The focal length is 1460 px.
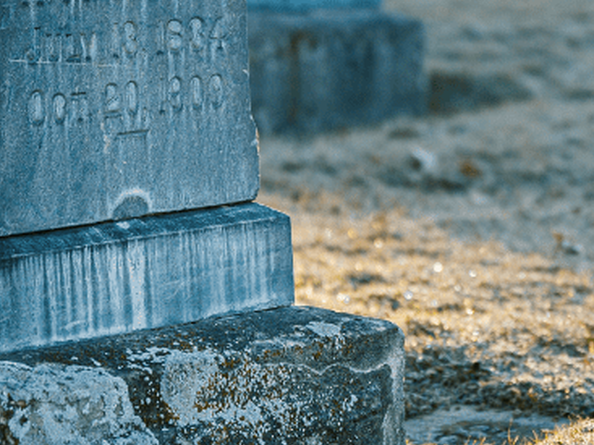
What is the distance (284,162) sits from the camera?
254 inches

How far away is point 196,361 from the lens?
2.92 m

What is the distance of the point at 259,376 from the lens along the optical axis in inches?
117

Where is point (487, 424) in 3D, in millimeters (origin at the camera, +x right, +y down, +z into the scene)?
(484, 511, 3702)

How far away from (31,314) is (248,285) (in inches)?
20.9

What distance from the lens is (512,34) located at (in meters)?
8.90

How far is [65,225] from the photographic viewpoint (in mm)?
3047

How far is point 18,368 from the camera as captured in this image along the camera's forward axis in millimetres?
2795

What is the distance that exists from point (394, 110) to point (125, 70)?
175 inches

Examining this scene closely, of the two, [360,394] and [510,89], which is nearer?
[360,394]

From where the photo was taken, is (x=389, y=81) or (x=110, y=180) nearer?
(x=110, y=180)

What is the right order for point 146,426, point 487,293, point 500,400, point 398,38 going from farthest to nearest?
point 398,38 → point 487,293 → point 500,400 → point 146,426

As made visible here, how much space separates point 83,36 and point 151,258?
49cm

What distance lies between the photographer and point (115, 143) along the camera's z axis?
3.07m

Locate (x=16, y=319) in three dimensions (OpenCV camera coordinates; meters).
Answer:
(-0.55, 0.19, 2.94)

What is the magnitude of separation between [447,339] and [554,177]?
2.11 meters

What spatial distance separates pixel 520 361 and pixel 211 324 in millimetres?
1178

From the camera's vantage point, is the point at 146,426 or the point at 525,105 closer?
the point at 146,426

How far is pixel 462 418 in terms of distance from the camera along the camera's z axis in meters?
3.75

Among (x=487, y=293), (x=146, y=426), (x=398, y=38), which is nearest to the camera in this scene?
(x=146, y=426)

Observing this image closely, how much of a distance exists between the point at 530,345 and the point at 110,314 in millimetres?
1486

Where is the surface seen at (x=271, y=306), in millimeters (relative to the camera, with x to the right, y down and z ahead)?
(-56, 189, 3326)

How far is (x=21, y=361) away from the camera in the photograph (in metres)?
2.84
